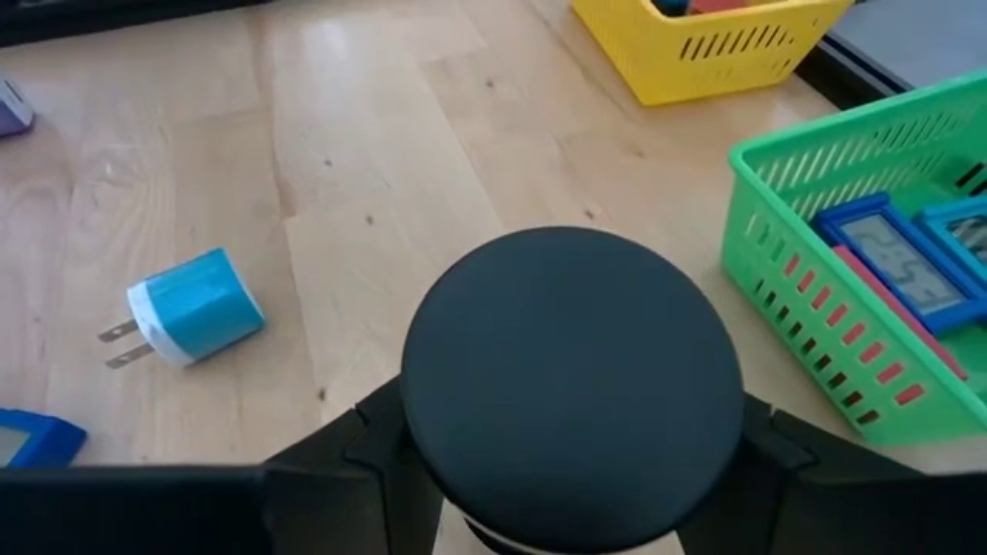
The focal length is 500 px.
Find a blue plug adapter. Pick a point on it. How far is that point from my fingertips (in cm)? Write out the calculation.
Where the fingertips would meet: at (545, 368), depth ≈ 10.9 cm
Blue plug adapter: at (192, 306), depth ≈ 17.1 cm
Forward = object depth - fingertip depth = 17.1 - 10.9 = 6.2 cm
Right of the fingertips ≈ -11.5 cm
Down from the fingertips ≈ -1.1 cm
Total distance = sqrt(forward^2 + right^2 + down^2) = sqrt(6.2^2 + (-11.5)^2 + (-1.1)^2) = 13.1 cm
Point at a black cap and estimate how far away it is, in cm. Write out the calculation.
Pixel: (572, 367)
Edges: (426, 463), (717, 318)
Size in the image = sqrt((717 - 426)^2 + (463 - 318)^2) = 325 px
Physical size ≈ 4.3 cm
Depth = focal length * physical size / size in the image = 500 * 4.3 / 325 = 6.6 cm
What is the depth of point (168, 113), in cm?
27.3
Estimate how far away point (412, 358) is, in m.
0.068
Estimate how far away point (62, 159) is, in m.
0.252
